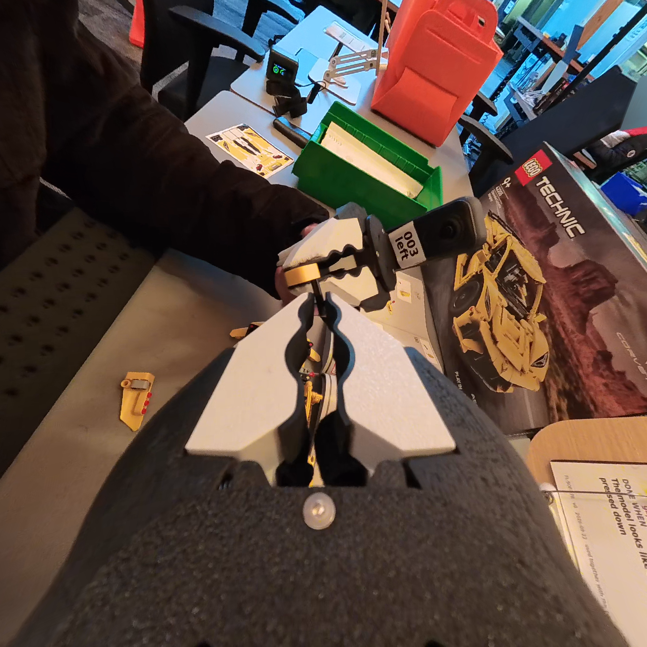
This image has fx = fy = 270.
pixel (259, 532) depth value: 2 inches
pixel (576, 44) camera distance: 91 inches
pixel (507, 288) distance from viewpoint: 16 inches
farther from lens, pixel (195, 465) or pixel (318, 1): pixel (318, 1)
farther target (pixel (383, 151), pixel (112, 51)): pixel (383, 151)
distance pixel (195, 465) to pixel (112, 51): 16 inches
